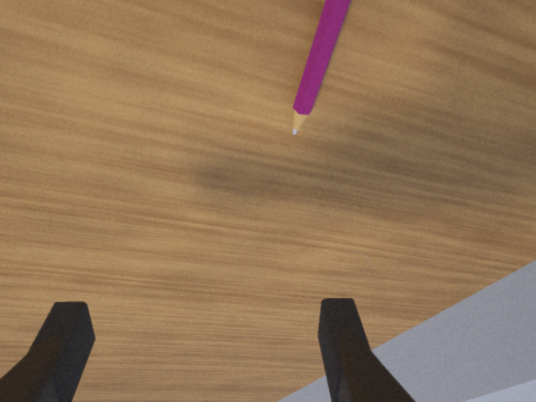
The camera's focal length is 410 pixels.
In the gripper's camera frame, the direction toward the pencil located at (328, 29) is up.
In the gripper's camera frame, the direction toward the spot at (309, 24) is up.
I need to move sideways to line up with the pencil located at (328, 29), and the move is 37 mm to the right.
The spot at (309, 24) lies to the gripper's right.
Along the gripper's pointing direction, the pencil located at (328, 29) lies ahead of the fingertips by 48 mm.
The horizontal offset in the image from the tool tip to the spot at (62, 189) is 71 mm to the left.
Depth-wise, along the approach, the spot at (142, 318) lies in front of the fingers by 143 mm.
